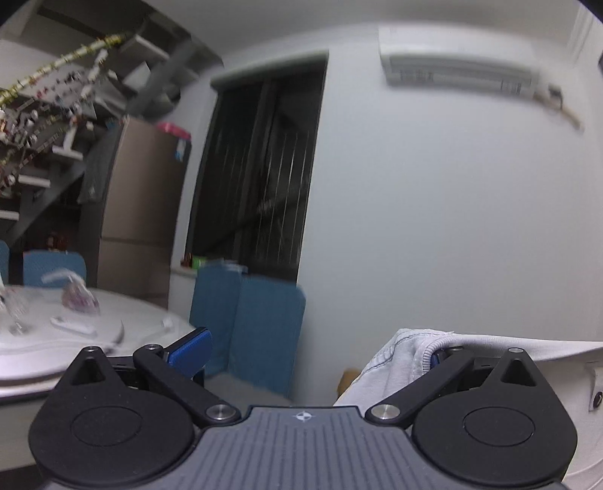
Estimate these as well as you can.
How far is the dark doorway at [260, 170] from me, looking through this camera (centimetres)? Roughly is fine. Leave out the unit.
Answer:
164
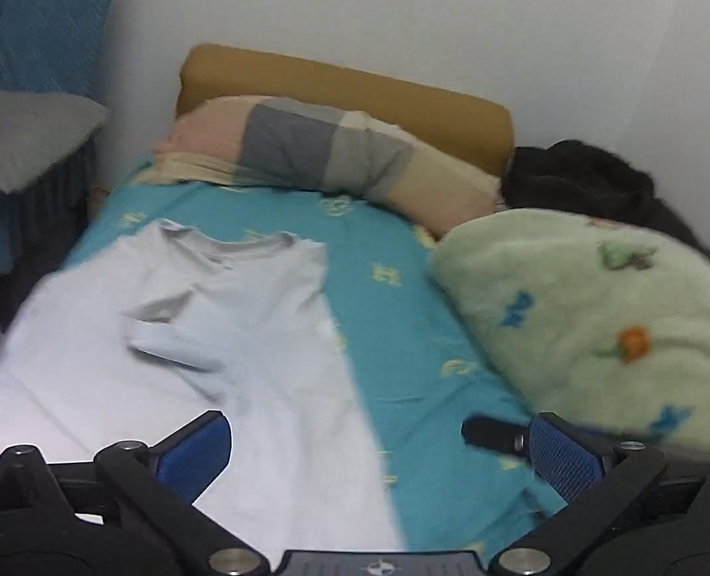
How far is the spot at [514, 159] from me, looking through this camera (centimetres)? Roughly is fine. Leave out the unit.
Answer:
117
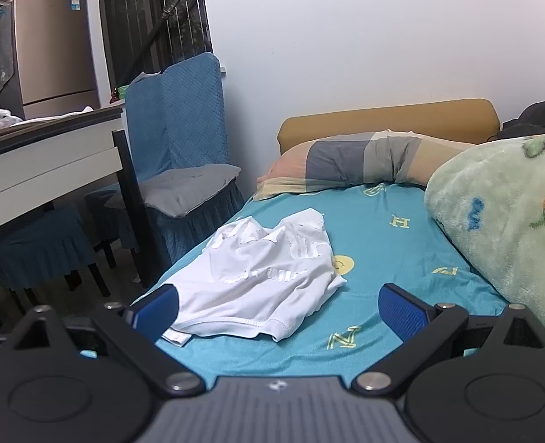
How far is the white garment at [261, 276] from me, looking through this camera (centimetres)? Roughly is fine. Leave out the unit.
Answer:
45
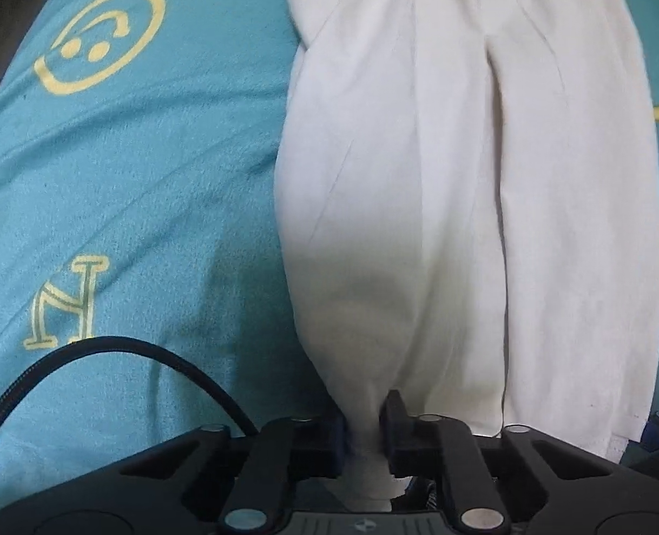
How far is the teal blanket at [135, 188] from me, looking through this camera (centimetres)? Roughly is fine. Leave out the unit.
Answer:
17
